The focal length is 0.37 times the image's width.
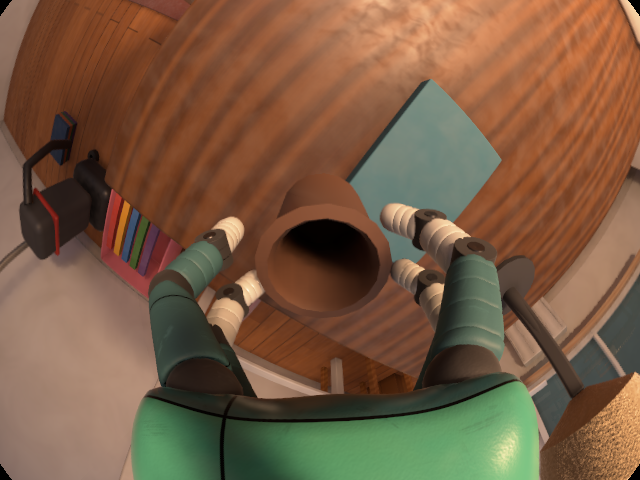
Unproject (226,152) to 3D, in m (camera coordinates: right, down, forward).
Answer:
(-0.130, -0.121, 0.294)

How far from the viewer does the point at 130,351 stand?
101.9 cm

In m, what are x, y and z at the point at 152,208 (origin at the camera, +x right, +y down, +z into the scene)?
(-0.287, -0.054, 0.330)

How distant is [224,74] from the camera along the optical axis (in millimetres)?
242

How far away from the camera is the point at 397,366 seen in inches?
20.80

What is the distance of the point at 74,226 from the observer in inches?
29.83

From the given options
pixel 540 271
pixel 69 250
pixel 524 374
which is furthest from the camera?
pixel 524 374

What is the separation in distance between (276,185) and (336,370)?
1659mm

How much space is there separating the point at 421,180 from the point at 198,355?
302mm

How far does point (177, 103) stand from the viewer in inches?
10.04

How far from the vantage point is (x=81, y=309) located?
0.898 meters

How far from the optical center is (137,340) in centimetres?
110.8

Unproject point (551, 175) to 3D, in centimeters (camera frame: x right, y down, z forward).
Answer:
(45.3, -12.6, 28.8)

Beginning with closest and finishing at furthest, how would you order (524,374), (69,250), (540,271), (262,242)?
1. (262,242)
2. (540,271)
3. (69,250)
4. (524,374)

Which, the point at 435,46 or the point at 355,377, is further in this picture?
the point at 355,377

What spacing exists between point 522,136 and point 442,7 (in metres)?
0.242

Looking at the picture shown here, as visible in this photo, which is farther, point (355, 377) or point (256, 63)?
point (355, 377)

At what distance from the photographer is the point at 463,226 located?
344mm

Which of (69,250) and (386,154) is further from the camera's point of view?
(69,250)

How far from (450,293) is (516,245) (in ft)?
1.542

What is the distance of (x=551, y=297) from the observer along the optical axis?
140.7 cm

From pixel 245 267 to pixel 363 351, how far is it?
32.5 centimetres

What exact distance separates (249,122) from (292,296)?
0.246 m
